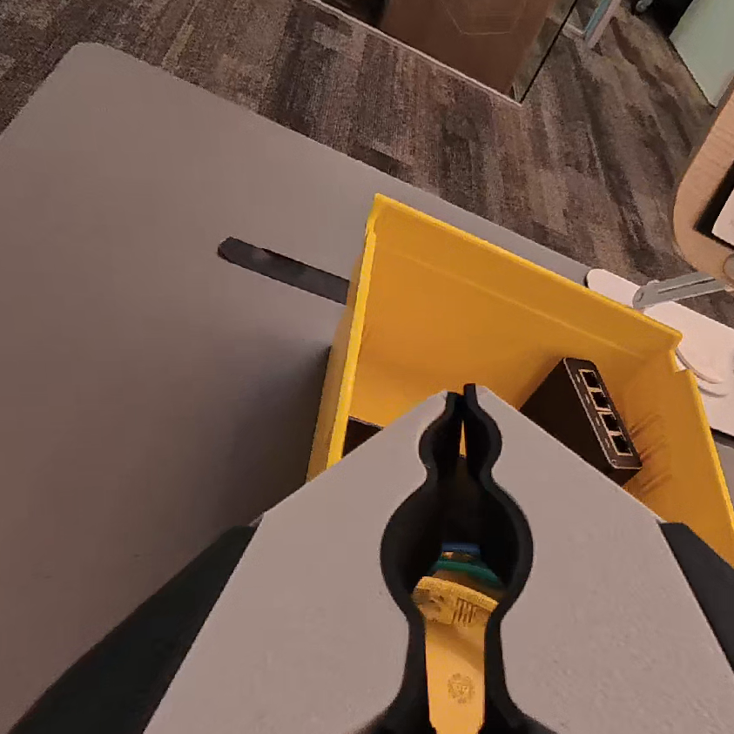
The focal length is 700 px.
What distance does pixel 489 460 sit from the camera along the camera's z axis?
109mm

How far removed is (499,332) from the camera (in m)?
0.44

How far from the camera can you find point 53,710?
0.239 ft

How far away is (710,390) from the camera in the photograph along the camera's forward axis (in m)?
0.59

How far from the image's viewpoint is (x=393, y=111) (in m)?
2.38

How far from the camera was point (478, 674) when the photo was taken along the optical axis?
332mm

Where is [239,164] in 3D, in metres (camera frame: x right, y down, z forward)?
(-0.084, -0.140, 0.548)

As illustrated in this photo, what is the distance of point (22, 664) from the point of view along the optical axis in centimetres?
27.6

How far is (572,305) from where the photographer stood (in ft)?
1.40

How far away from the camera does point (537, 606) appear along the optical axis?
7.8 cm
